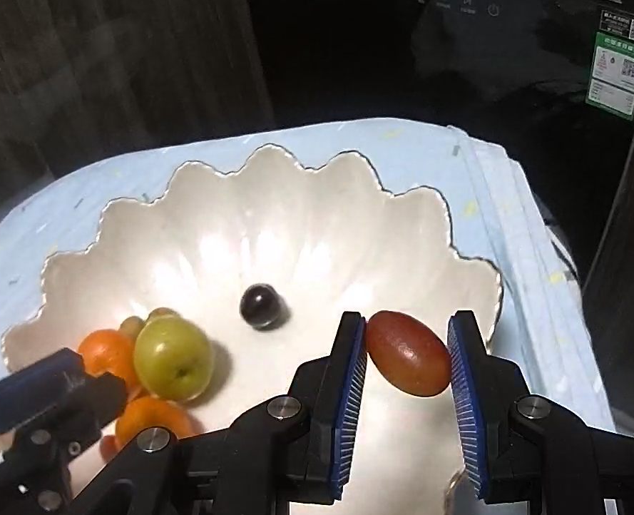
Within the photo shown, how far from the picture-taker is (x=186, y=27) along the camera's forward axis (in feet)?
1.997

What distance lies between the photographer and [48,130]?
21.82 inches

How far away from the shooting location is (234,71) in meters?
0.713

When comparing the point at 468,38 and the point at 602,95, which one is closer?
the point at 602,95

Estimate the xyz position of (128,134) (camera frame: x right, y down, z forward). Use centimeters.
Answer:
(-31.9, -18.8, 65.0)

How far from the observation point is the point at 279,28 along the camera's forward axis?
582 millimetres

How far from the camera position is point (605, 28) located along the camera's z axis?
232 millimetres

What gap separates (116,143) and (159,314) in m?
0.498

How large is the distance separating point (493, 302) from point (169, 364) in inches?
6.44

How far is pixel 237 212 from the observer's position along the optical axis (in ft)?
0.980

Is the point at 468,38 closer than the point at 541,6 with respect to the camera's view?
No

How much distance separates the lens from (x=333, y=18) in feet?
1.574

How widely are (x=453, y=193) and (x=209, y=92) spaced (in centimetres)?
54.8

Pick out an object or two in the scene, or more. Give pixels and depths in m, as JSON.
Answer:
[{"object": "white scalloped bowl", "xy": [329, 185], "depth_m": 0.269}, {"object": "reddish-brown oval fruit", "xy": [408, 353], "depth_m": 0.111}, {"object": "green apple", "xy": [172, 357], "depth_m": 0.218}, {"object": "dark grape", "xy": [259, 307], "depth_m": 0.254}]

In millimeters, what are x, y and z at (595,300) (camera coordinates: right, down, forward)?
(304, 56, 410)

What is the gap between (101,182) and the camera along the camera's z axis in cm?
43.9

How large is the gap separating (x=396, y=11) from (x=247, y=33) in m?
0.358

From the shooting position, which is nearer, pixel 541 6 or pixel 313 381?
pixel 313 381
